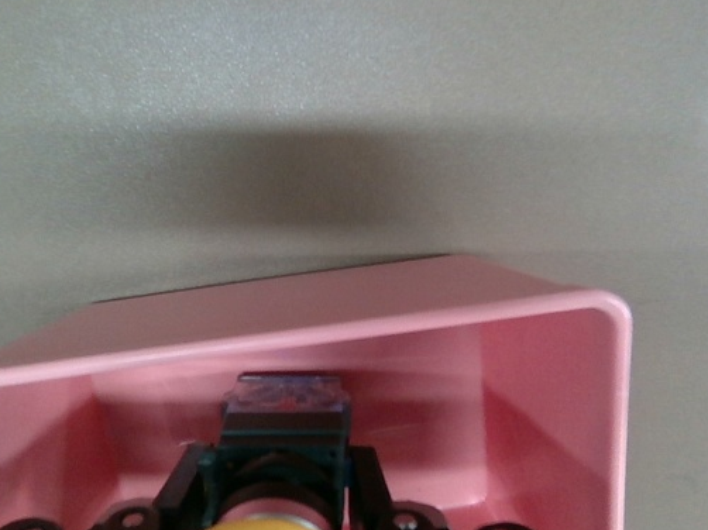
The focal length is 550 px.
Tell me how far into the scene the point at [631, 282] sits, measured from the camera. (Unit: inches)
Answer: 7.4 inches
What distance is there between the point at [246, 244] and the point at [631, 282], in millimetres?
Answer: 129 millimetres
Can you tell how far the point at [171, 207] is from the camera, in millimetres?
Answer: 167 millimetres
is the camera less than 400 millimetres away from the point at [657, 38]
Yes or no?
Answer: Yes
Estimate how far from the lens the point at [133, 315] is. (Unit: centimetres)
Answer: 14.4 centimetres
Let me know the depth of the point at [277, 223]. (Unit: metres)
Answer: 0.171 metres
